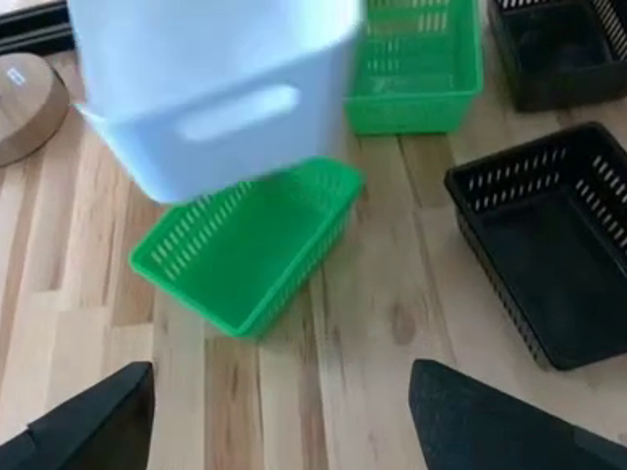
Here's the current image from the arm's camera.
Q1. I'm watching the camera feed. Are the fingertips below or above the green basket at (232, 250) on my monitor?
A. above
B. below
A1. B.

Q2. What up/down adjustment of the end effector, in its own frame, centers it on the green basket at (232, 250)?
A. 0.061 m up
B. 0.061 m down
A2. B.

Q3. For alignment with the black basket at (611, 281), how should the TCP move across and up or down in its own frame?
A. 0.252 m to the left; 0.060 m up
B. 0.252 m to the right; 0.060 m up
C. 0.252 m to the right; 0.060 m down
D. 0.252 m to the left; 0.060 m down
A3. C.

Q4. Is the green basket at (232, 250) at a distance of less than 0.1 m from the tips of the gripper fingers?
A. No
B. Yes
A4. A.

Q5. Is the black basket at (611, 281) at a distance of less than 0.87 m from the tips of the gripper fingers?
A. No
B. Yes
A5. B.

